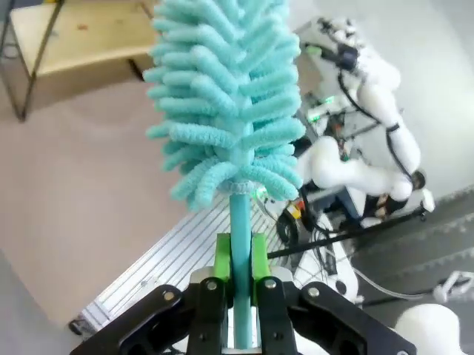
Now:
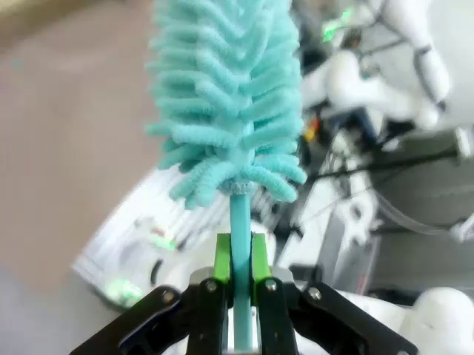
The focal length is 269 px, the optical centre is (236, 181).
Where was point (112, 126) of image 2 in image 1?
[133, 192]
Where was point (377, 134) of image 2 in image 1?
[359, 215]
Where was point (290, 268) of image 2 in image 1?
hidden
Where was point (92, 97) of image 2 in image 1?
[118, 165]
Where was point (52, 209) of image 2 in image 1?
[76, 253]
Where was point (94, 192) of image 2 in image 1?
[114, 245]
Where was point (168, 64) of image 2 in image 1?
moved
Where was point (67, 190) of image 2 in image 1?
[91, 239]
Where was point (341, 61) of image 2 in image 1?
[324, 143]
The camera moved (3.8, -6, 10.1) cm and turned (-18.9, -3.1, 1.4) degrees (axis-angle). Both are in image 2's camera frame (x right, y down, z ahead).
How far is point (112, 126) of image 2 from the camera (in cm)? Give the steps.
In image 1: (133, 192)
Lens distortion: too large to triangulate
Depth by eye ~ 50.9 cm
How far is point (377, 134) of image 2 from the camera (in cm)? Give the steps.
In image 1: (359, 215)
Lens distortion: too large to triangulate
Depth by eye ~ 202.2 cm
